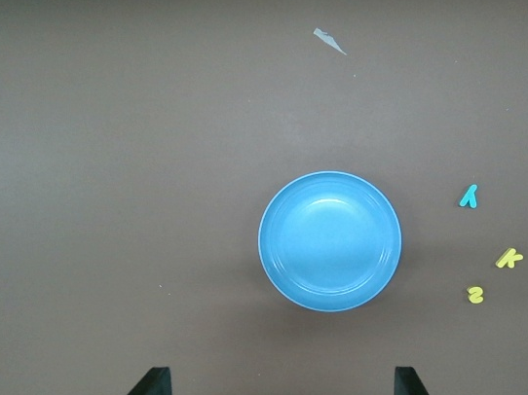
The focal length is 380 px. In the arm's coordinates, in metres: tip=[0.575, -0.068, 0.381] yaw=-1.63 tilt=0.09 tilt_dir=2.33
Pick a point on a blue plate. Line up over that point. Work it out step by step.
Blue plate: pixel (329, 229)
Going straight down, the gripper lands at: (317, 234)
Gap right in the picture ≈ 0.018 m
Gap up in the picture ≈ 0.008 m
Picture right, in the arm's axes = (cos(yaw), sin(yaw)) = (cos(-1.63), sin(-1.63)) = (-0.059, -0.998)
Picture up, in the arm's axes = (-sin(yaw), cos(yaw)) = (0.998, -0.059)
Move = gap right × picture right + gap up × picture up = 0.018 × (-0.059, -0.998) + 0.008 × (0.998, -0.059) = (0.007, -0.018) m
Goal = tip + move = (0.575, -0.068) + (0.007, -0.018) = (0.582, -0.086) m
Distance to move = √(0.007² + (-0.018)²) = 0.019 m
Lined up before the move (within 0.02 m)? 0.019 < 0.02, so yes
